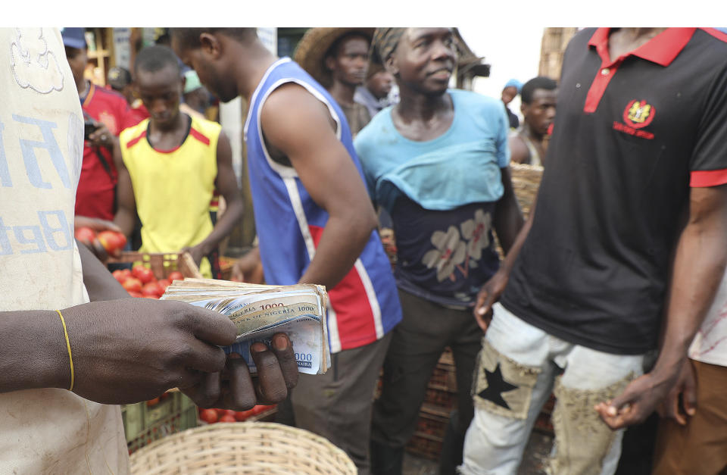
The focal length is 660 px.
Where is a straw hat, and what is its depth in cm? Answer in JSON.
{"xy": [319, 48], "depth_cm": 207.6}
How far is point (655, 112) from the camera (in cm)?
103.1
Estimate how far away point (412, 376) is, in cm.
146.7
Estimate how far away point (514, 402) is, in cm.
120.8
